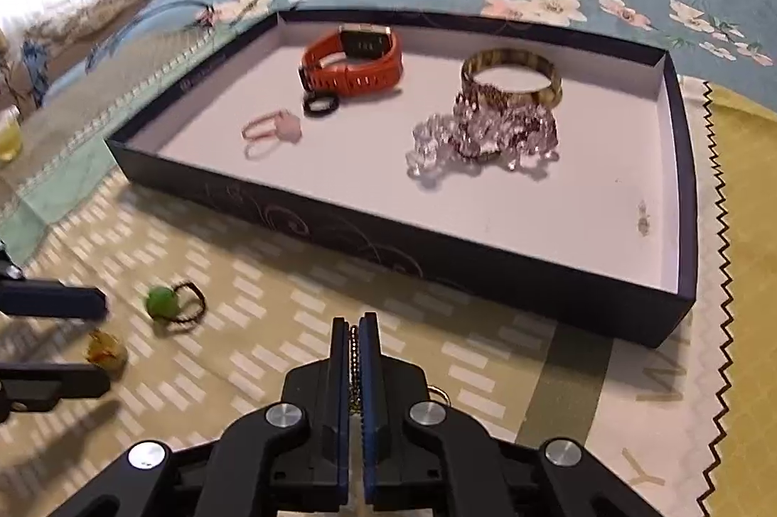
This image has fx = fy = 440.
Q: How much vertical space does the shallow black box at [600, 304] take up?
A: 1.1 in
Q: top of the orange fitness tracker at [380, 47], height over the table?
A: 0.9 in
